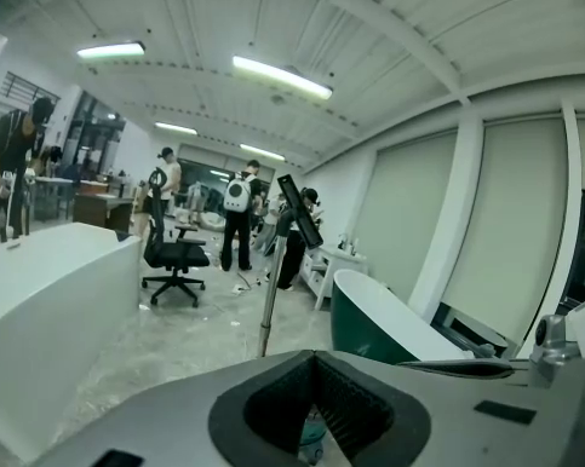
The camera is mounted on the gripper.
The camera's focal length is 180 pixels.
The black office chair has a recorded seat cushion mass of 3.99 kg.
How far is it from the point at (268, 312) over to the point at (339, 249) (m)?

2.15 metres

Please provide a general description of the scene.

The photo shows a bright indoor space with a white ceiling and long light fixtures, seen through a wide-angle lens. Several people stand towards the back of the room, while a black office chair, a bathtub with a green exterior and other white furnishings are arranged around the shiny floor. Part of a dark gripper is visible in the foreground.

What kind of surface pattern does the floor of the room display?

Glossy, mottled marble-like pattern

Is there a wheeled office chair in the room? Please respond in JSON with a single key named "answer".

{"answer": "yes"}

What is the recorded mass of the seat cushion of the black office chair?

The recorded mass of the seat cushion is 3.99 kg.

